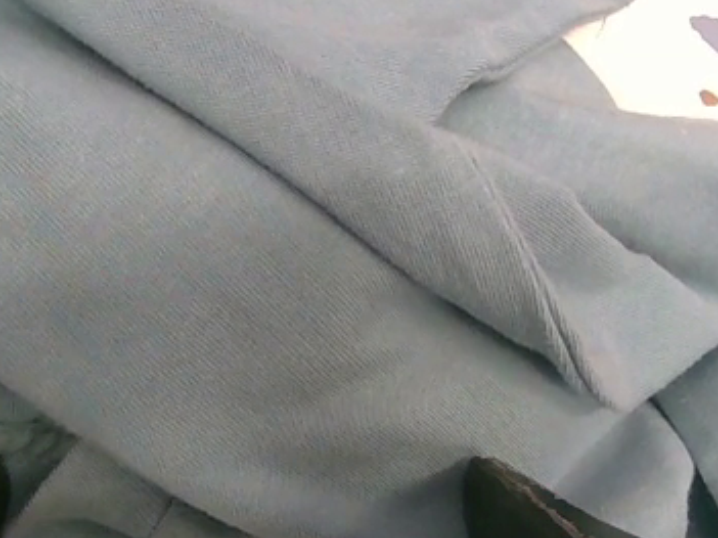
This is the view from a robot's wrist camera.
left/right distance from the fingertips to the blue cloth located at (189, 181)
0.6 cm left
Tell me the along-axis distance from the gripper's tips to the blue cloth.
Approximately 2.7 cm
